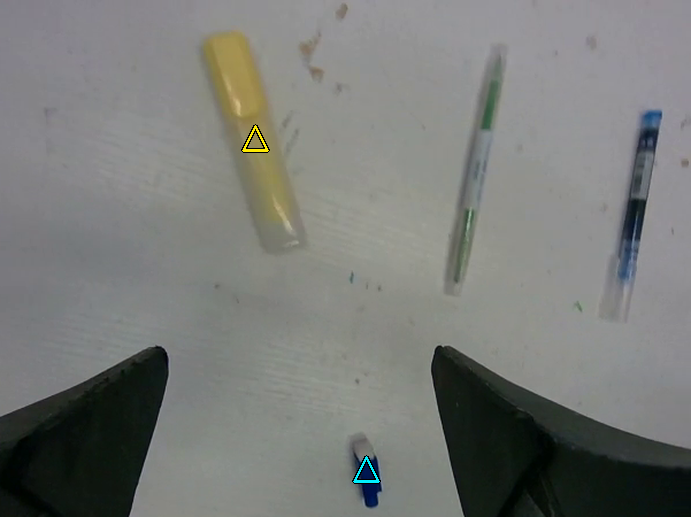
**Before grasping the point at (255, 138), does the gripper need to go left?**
yes

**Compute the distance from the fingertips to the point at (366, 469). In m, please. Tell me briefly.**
0.154 m from the fingertips.

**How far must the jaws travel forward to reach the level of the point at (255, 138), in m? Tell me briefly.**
Roughly 0.138 m ahead of the tips.

